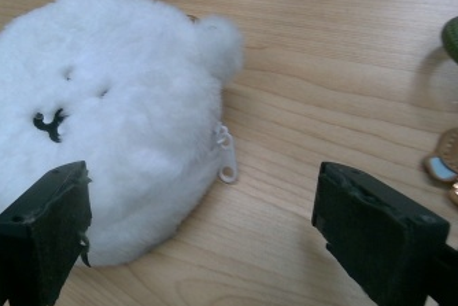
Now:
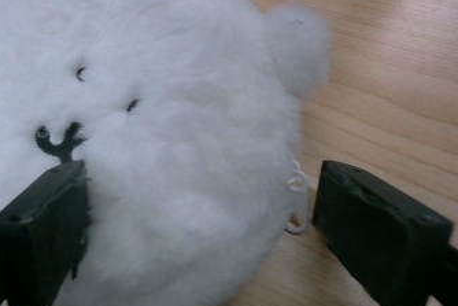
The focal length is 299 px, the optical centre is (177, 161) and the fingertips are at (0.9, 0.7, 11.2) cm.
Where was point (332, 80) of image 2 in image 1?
[265, 70]
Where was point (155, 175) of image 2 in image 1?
[118, 137]
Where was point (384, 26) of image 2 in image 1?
[307, 26]
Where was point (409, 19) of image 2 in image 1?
[326, 19]
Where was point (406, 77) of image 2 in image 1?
[320, 62]
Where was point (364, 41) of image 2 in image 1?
[291, 39]
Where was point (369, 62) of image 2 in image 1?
[294, 54]
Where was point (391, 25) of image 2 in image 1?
[313, 25]
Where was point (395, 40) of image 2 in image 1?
[315, 35]
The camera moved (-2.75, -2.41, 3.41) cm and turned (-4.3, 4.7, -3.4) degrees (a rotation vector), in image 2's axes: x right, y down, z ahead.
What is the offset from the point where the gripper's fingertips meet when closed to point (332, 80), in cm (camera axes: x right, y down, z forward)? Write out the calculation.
Same point in image 1: (265, 70)
Lens distortion: small
Corrected for the turn = (265, 70) rotated by (4.3, -4.7, 3.4) degrees = (247, 52)
Disparity in x = 247 - 332 = -85 px
Pixels from centre = 247 - 177 = 70 px
Depth = (focal length * move right - pixels from centre * move ahead) / disparity = (299 * (-2.75) - 70 * 3.41) / (-85) = (-822.25 - 238.7) / (-85) = -1060.95 / (-85) = 12.5 cm
Right of the camera = (x - centre x) * depth / focal length = (332 - 177) * 12.5 / 299 = 6.5 cm
Down from the camera = (y - centre y) * depth / focal length = (80 - 161) * 12.5 / 299 = -3.4 cm
From the fingertips = (right, down, depth) - fingertips = (6.5, -3.4, 12.5) - (0.9, 0.7, 11.2) = (5.6, -4.1, 1.3) cm
Would closing now pinch that exact spot? no
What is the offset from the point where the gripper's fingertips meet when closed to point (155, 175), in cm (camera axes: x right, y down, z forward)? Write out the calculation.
Same point in image 1: (118, 137)
Lens distortion: small
Corrected for the turn = (118, 137) rotated by (4.3, -4.7, 3.4) degrees = (94, 109)
Disparity in y = 109 - 175 = -66 px
Pixels from centre = 109 - 161 = -52 px
Depth = (focal length * move down - pixels from centre * move ahead) / disparity = (299 * (-2.41) - (-52) * 3.41) / (-66) = (-720.59 - (-177.32)) / (-66) = -543.27 / (-66) = 8.2 cm
Right of the camera = (x - centre x) * depth / focal length = (155 - 177) * 8.2 / 299 = -0.6 cm
Down from the camera = (y - centre y) * depth / focal length = (175 - 161) * 8.2 / 299 = 0.4 cm
From the fingertips = (right, down, depth) - fingertips = (-0.6, 0.4, 8.2) - (0.9, 0.7, 11.2) = (-1.5, -0.3, -3.0) cm
Would closing now pinch that exact spot? maybe
